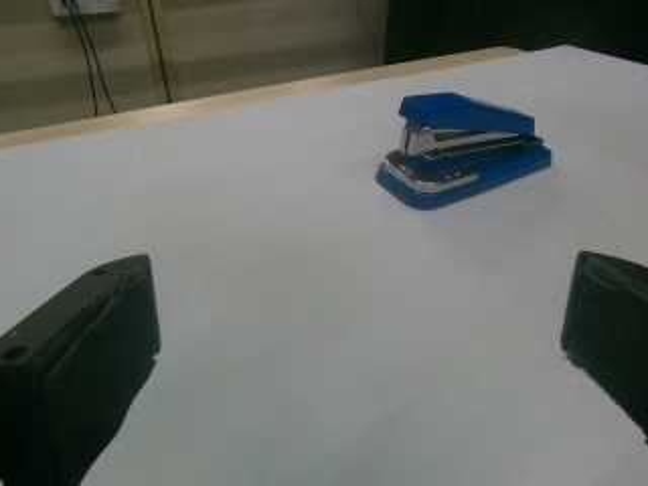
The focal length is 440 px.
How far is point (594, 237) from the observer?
0.867 ft

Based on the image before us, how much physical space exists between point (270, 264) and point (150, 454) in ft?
0.365

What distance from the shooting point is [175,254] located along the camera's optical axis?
24.7cm

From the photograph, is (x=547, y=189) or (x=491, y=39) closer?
(x=547, y=189)

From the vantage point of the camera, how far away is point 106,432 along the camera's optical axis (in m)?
0.071

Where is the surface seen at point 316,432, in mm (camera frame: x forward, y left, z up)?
(166, 3, -72)

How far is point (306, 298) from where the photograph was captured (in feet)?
0.726

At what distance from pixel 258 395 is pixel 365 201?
15.6 cm

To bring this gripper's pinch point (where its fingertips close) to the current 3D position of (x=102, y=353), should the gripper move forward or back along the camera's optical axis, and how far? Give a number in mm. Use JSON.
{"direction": "back", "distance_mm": 44}

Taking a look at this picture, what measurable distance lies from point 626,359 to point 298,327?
0.146 meters

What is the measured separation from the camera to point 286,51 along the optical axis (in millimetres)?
1600

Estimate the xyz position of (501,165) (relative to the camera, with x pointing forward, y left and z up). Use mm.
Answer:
(312, -125, 55)

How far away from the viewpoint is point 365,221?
27.5cm

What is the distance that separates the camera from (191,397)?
17.6 centimetres

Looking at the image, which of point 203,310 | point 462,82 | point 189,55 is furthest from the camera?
point 189,55

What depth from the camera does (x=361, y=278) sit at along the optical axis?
0.234 metres

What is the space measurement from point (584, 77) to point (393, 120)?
0.869 ft

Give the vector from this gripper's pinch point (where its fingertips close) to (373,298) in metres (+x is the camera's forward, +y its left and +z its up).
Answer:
(0.108, -0.017, -0.020)

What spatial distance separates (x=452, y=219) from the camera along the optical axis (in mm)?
277

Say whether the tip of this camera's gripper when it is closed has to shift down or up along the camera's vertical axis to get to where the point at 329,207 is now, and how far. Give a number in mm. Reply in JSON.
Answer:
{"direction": "up", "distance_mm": 31}

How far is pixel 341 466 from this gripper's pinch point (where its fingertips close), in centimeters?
8.4

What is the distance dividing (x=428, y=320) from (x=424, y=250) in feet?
0.178

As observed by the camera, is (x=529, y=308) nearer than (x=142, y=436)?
No

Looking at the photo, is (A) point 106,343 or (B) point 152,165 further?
(B) point 152,165

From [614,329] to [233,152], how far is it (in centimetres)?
30.6

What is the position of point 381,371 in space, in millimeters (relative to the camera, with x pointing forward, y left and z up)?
(188, -25, -55)

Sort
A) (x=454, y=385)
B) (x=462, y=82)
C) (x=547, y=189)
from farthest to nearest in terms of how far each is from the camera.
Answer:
(x=462, y=82)
(x=547, y=189)
(x=454, y=385)
